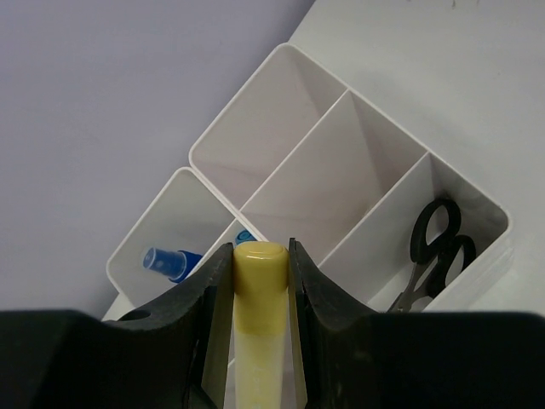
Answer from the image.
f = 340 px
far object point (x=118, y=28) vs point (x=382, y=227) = Point (x=118, y=28).
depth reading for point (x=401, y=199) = 18 centimeters.
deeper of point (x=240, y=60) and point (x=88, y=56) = Point (x=240, y=60).
